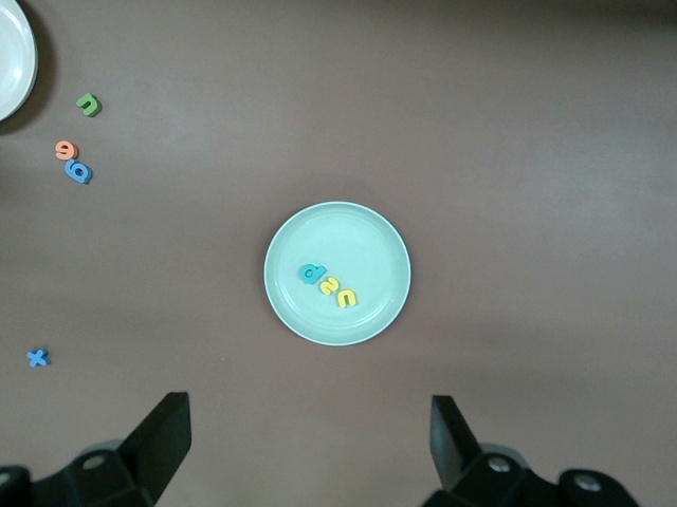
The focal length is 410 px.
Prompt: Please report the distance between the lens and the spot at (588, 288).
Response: About 578 millimetres

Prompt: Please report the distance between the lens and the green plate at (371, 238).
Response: About 565 millimetres

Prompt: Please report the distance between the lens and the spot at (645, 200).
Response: About 561 millimetres

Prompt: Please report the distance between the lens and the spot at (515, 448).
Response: About 607 millimetres

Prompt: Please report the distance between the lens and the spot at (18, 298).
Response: About 593 millimetres

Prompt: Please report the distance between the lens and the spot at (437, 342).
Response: About 590 millimetres

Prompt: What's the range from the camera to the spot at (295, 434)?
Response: About 611 millimetres

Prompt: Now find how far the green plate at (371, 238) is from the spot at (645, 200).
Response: About 383 millimetres

